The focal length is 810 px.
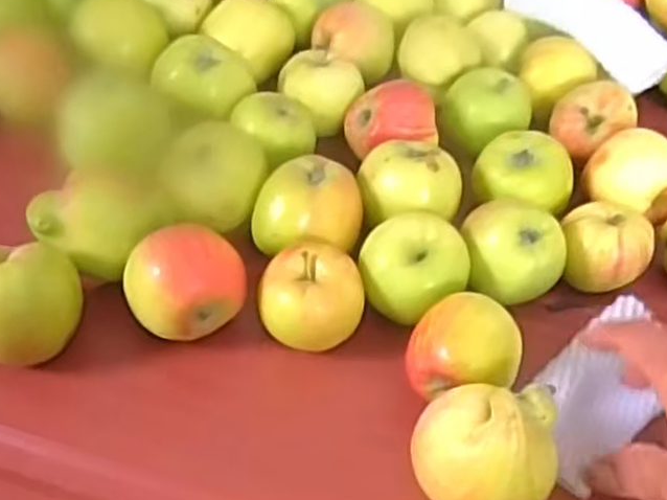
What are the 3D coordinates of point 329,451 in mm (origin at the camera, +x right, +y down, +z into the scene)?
(-2, 107, 424)

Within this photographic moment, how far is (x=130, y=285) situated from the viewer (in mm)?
422

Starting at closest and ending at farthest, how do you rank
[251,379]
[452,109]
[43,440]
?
[43,440] < [251,379] < [452,109]

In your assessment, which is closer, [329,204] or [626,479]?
[626,479]

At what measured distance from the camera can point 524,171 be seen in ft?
1.626

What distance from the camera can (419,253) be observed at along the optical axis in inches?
17.32

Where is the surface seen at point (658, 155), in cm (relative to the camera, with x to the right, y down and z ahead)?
(20.0, -5.8, 50.7)

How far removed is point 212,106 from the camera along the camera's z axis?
0.535 metres

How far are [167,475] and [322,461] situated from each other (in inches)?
3.15

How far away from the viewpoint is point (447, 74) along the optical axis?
0.582 metres

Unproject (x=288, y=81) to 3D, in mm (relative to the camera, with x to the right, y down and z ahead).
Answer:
(-30, -112, 549)

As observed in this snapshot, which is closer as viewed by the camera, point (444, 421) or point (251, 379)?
point (444, 421)

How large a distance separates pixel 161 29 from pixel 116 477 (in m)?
0.317

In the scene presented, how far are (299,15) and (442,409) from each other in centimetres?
36.1

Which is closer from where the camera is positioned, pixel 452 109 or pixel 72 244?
pixel 72 244

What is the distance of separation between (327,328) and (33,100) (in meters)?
0.294

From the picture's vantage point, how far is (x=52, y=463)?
0.395 metres

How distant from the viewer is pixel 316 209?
0.459 meters

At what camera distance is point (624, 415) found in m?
0.422

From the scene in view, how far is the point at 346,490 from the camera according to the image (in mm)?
409

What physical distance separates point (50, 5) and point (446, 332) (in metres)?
0.370

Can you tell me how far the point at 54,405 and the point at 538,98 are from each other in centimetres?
38.4

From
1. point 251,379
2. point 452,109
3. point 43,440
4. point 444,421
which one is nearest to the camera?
point 444,421
